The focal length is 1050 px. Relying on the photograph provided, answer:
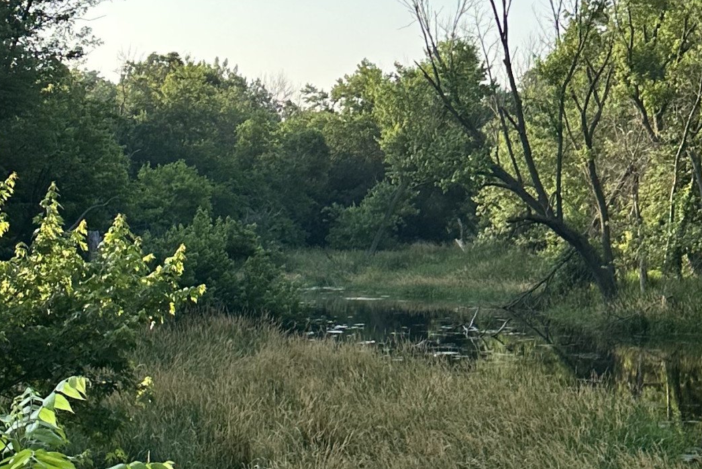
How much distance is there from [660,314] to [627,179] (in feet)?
28.1

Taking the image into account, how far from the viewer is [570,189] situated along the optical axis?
3627cm

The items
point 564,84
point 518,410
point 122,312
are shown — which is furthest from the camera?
point 564,84

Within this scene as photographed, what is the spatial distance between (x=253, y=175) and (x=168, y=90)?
714 cm

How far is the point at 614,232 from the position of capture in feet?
119

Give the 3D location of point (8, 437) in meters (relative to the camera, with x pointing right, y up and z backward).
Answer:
(-0.91, -0.54, -2.84)

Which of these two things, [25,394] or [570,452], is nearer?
[25,394]

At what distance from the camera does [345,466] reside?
1045 cm

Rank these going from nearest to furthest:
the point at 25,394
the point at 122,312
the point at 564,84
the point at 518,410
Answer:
the point at 25,394 → the point at 122,312 → the point at 518,410 → the point at 564,84

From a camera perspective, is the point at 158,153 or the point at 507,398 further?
the point at 158,153

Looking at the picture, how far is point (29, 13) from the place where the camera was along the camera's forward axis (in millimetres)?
28697

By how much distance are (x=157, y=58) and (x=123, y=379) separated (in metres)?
74.0

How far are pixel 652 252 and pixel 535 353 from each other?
9450 mm

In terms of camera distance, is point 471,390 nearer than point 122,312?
No

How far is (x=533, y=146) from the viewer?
3868 cm

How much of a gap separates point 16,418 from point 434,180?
157ft

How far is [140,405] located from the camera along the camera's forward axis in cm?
1337

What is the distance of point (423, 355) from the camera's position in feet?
62.4

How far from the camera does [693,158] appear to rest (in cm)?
2966

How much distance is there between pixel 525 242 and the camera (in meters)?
43.2

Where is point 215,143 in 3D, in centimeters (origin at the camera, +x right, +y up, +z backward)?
(-718, 474, -5850)

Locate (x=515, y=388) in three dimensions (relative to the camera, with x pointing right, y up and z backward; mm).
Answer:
(2332, -2168, -14495)

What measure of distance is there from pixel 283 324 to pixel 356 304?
1373 cm
